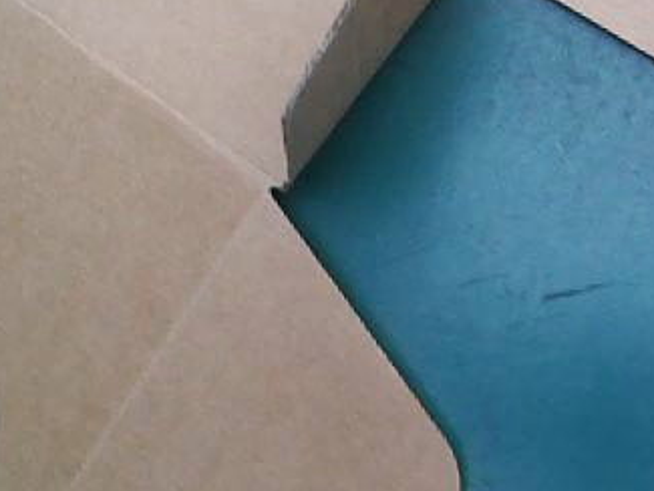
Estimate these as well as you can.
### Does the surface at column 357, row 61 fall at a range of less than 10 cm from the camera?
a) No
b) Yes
a

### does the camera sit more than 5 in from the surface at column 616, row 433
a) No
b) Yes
b

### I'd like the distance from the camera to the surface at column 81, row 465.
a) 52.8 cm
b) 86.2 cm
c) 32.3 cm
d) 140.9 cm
c

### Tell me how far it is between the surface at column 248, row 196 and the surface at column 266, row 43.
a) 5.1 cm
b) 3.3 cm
a

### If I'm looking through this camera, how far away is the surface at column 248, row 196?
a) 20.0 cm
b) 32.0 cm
b

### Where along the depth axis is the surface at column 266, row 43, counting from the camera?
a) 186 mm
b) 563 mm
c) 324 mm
c

